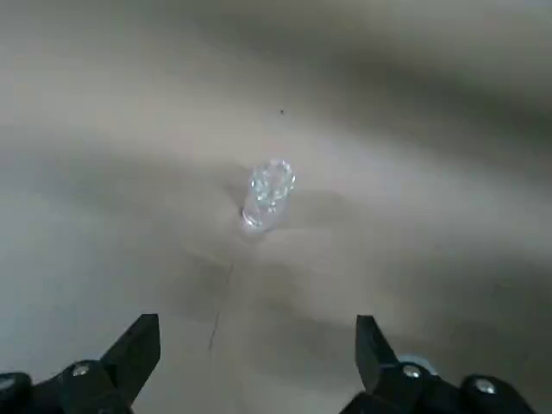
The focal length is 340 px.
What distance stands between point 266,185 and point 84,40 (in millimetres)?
201

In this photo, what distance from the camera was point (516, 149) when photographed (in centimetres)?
32.8

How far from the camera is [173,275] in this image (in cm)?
23.9

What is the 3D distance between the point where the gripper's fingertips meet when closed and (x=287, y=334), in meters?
0.093

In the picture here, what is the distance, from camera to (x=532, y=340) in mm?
270

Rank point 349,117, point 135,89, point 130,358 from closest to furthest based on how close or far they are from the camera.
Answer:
1. point 130,358
2. point 135,89
3. point 349,117

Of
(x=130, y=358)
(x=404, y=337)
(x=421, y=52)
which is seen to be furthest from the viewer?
(x=421, y=52)

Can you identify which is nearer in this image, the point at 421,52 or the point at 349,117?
the point at 349,117

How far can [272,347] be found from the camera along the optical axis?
0.235 m

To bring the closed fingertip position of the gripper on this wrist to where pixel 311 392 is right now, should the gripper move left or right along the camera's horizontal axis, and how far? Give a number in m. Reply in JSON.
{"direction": "right", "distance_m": 0.032}

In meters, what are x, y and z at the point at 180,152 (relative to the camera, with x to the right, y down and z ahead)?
(-0.078, -0.048, 0.268)

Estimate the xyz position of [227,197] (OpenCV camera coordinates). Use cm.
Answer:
(-3.9, -1.2, 26.4)

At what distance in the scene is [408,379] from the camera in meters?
0.091

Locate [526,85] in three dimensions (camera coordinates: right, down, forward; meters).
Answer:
(0.268, -0.136, 0.357)

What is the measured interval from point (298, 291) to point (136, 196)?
0.142 metres

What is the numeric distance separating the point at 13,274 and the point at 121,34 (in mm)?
215

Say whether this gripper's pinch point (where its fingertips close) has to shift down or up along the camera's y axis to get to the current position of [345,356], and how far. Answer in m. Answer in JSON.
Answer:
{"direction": "down", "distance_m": 0.055}

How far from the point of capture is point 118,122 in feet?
0.877

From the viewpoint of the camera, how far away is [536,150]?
33.2cm

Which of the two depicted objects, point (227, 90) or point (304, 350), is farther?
point (227, 90)

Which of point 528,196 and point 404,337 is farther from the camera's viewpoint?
point 528,196

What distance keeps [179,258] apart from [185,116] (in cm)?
12.0

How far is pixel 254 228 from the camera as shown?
26.0cm

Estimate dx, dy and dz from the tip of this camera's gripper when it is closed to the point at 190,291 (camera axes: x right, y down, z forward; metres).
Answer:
(-0.054, 0.006, 0.081)

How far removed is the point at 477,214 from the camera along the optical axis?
0.298 metres

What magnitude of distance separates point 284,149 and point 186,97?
0.095m

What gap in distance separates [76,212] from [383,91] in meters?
0.285
